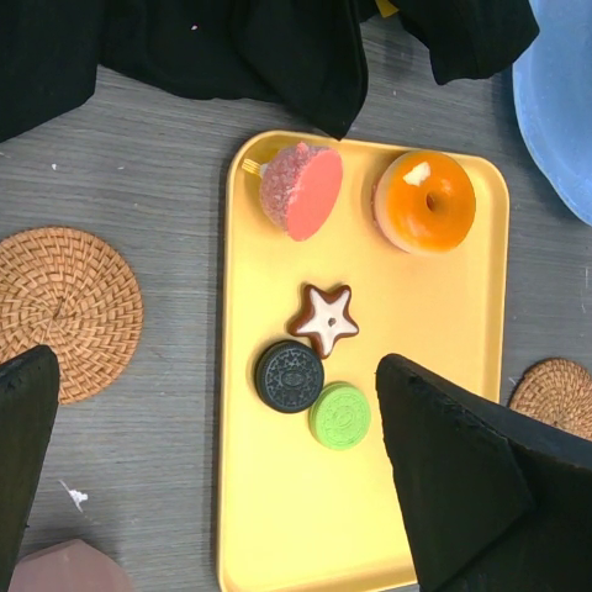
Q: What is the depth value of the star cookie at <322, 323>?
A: 341 mm
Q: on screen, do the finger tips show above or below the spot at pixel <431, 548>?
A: Above
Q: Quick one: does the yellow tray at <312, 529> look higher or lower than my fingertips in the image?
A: Lower
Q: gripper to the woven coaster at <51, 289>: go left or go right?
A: Left
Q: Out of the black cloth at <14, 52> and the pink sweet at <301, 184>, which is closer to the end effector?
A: The pink sweet
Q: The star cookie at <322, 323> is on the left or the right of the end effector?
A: Right
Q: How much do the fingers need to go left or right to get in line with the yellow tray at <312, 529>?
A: 63 mm to the right
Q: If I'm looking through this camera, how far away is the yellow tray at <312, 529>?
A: 360 mm
